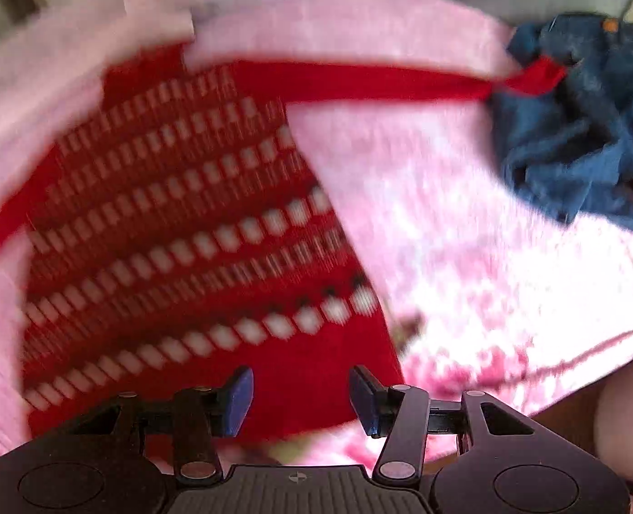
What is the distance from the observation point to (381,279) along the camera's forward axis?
0.308m

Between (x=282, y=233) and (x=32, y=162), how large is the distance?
1.751ft

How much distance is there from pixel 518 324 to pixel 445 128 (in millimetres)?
264

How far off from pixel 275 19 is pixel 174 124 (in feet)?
1.175

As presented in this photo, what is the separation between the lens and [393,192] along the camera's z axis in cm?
35.5

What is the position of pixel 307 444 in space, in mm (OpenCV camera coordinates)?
(-6, 155, 250)

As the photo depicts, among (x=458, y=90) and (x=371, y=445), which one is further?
(x=458, y=90)

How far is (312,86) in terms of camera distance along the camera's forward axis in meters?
0.452

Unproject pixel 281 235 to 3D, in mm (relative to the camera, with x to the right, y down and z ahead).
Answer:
(-35, -21, 333)

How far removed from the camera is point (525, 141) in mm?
320

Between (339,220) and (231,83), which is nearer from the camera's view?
(339,220)

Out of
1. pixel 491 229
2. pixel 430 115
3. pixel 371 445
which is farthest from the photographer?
pixel 430 115

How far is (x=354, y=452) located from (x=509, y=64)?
68.5cm

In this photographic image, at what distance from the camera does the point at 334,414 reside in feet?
0.844

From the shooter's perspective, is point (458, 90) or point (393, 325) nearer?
point (393, 325)

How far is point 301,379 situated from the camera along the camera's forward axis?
0.884 ft

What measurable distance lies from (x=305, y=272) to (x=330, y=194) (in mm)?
95

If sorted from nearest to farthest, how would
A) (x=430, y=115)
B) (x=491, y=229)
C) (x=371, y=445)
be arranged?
1. (x=371, y=445)
2. (x=491, y=229)
3. (x=430, y=115)

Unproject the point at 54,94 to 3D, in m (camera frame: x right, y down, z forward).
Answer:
(-0.568, -0.389, 0.520)

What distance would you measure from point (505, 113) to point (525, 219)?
5.56 inches

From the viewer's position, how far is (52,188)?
0.397 meters

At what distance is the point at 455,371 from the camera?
0.878 ft

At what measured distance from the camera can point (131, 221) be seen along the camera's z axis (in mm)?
352
